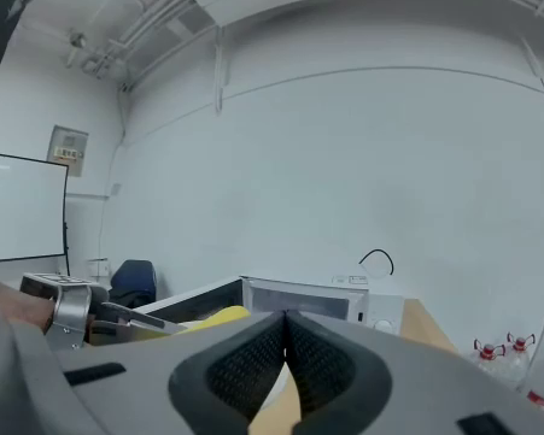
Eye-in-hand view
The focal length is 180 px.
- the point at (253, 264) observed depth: 108.4 centimeters
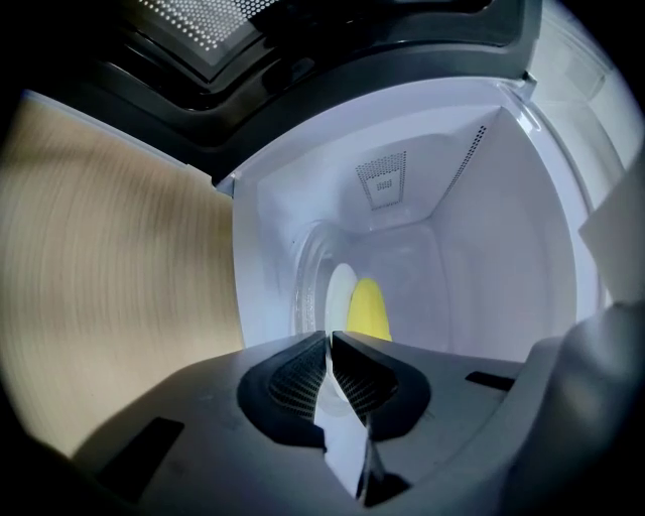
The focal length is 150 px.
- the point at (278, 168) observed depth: 9.1 centimeters
